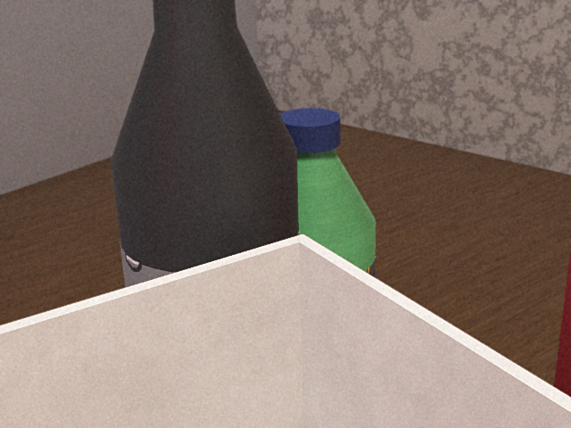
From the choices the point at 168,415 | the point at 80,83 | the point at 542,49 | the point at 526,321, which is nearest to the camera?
the point at 168,415

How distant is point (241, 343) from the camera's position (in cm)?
30.2

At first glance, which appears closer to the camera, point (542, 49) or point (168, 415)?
point (168, 415)

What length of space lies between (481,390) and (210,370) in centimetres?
10.3

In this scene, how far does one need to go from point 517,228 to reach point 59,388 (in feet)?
8.628

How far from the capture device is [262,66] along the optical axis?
4.061 meters

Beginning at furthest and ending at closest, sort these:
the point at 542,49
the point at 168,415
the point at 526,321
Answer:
the point at 542,49, the point at 526,321, the point at 168,415

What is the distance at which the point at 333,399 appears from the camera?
0.308 meters

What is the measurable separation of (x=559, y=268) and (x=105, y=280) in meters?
1.356

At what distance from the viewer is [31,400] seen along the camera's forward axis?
0.859 feet

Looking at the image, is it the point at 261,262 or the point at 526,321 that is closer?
the point at 261,262

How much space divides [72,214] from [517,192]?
1605mm

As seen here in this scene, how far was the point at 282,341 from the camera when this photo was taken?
0.312 meters

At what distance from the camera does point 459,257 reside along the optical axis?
8.467 ft

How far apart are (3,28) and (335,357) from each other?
9.767 ft

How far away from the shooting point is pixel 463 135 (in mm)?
3446

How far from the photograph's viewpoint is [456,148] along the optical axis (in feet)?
11.448

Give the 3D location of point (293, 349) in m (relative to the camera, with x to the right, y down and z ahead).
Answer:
(0.003, 0.051, 0.317)

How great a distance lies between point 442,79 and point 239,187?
10.588 ft

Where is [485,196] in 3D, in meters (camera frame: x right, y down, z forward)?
(0.722, -0.063, 3.016)

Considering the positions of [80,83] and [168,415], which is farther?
[80,83]

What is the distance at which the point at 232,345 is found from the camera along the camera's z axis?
0.983 ft

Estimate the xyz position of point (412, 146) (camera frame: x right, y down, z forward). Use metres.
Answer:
(0.537, -0.285, 3.535)
